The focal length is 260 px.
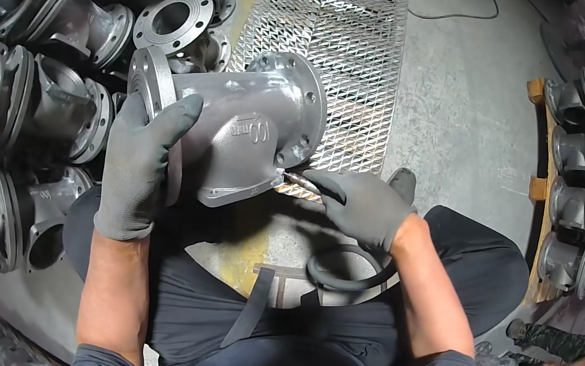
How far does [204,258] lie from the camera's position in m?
0.737

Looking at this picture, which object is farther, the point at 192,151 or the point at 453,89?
the point at 453,89

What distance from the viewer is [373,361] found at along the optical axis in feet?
1.065

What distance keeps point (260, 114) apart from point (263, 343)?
0.312 metres

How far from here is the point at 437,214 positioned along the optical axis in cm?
56.2

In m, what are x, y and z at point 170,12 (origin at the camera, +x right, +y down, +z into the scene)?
(-0.305, -0.438, 0.485)

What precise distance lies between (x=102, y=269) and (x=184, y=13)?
0.586m

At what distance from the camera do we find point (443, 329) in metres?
0.227

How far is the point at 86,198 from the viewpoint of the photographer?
0.836 feet

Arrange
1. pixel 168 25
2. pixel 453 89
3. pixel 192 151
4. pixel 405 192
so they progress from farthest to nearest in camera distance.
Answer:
1. pixel 453 89
2. pixel 405 192
3. pixel 168 25
4. pixel 192 151

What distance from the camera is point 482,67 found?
764mm

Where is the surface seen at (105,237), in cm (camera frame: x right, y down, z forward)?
(-17.8, 5.0, 19.1)

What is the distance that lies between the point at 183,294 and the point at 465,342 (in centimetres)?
39.4

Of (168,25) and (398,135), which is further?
(398,135)

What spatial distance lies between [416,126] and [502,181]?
1.596 ft

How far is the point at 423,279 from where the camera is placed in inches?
9.99

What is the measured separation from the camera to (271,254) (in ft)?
2.416

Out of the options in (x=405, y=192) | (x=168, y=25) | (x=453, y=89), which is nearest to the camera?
(x=168, y=25)

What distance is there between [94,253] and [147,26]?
55.8 centimetres

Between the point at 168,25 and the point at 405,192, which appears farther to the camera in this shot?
the point at 405,192

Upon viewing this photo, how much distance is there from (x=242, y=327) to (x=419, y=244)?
280 mm

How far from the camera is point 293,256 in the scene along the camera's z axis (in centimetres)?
73.5

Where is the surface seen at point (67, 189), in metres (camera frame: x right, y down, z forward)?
(-0.542, 0.008, 0.433)
